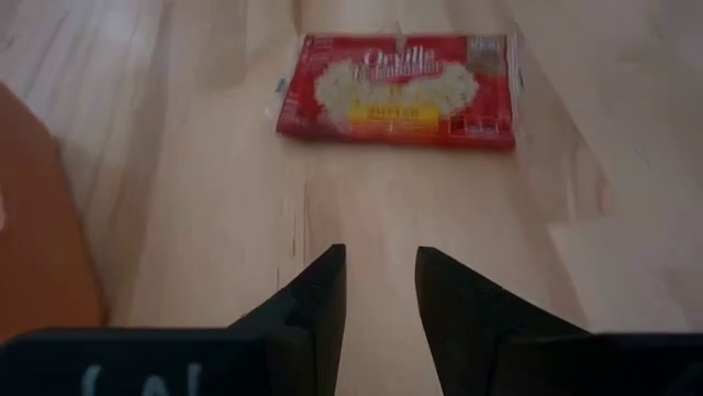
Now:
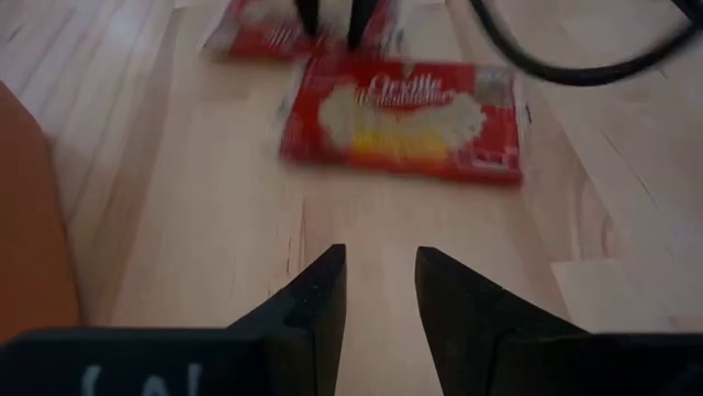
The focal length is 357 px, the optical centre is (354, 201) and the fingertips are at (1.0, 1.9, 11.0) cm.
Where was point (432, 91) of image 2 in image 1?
[425, 63]
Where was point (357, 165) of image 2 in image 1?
[354, 141]
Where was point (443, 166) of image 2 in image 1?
[437, 136]
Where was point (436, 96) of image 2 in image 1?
[429, 67]
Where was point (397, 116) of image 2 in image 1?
[391, 88]
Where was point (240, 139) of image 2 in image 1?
[240, 122]
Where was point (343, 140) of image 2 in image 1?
[339, 116]
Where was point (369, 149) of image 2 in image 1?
[365, 124]
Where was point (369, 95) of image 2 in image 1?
[363, 70]
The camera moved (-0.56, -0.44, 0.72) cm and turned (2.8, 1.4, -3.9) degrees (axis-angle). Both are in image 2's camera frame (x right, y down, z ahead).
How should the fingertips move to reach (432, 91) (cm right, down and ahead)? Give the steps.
In image 1: (425, 63)
Lens distortion: small
Without the rotation = (425, 63) rotated by (-2.8, -1.4, 3.9) degrees = (423, 88)
Parallax in x = 423 − 432 = -9 px, too small to triangulate
Estimated depth ≈ 26.6 cm
Right of the camera = (x − centre x) × depth ÷ focal length = (432 − 354) × 26.6 ÷ 357 = 5.8 cm
Down from the camera = (y − centre y) × depth ÷ focal length = (91 − 201) × 26.6 ÷ 357 = -8.2 cm
Offset = (right, down, depth) − fingertips = (5.8, -8.2, 26.6) − (1.0, 1.9, 11.0) = (4.8, -10.1, 15.6) cm
If I closed now, would that point be between the fingertips? no
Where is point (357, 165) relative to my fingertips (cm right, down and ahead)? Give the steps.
In image 1: (354, 141)
Lens distortion: small
Without the rotation = (354, 141) rotated by (-2.8, -1.4, 3.9) degrees = (349, 159)
Parallax in x = 349 − 357 = -8 px, too small to triangulate
Estimated depth ≈ 24.0 cm
Right of the camera = (x − centre x) × depth ÷ focal length = (357 − 354) × 24.0 ÷ 357 = 0.2 cm
Down from the camera = (y − centre y) × depth ÷ focal length = (165 − 201) × 24.0 ÷ 357 = -2.4 cm
Offset = (right, down, depth) − fingertips = (0.2, -2.4, 24.0) − (1.0, 1.9, 11.0) = (-0.8, -4.3, 13.0) cm
If I closed now, would that point be between the fingertips? no
